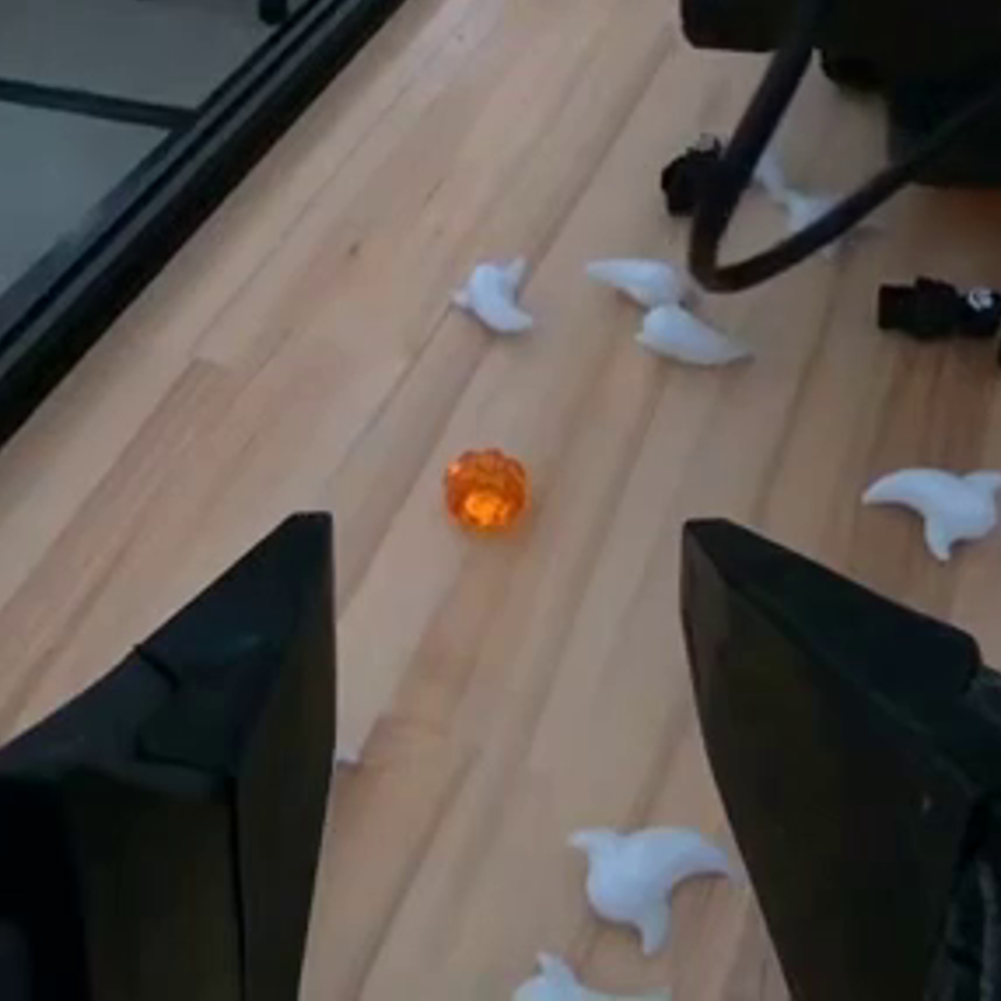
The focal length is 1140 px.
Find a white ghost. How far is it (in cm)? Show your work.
Pixel: (638, 862)
Opposite edges: (597, 912), (674, 831)
Apparent span = √((674 − 597)² + (912 − 831)²) = 112 px
Actual span ≈ 2.3 cm
Depth = focal length × actual span ÷ apparent span = 1140 × 2.3 ÷ 112 = 23.4 cm
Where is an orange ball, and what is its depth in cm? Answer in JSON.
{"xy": [484, 481], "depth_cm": 30.7}
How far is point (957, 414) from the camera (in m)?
0.313
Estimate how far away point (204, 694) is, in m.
0.069
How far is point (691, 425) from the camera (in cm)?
32.4
